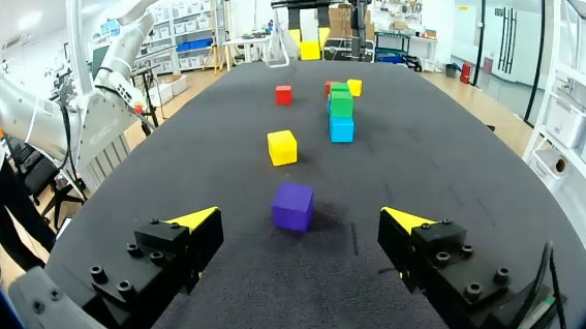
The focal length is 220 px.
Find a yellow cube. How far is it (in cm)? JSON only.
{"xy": [282, 144], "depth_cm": 25.3}
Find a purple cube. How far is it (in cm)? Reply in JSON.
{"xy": [294, 199], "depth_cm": 17.5}
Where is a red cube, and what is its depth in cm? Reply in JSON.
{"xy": [284, 90], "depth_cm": 42.7}
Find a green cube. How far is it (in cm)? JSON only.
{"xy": [341, 99], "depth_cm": 30.0}
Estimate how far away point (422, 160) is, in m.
0.266
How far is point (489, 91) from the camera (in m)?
3.180
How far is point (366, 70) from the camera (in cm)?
69.1
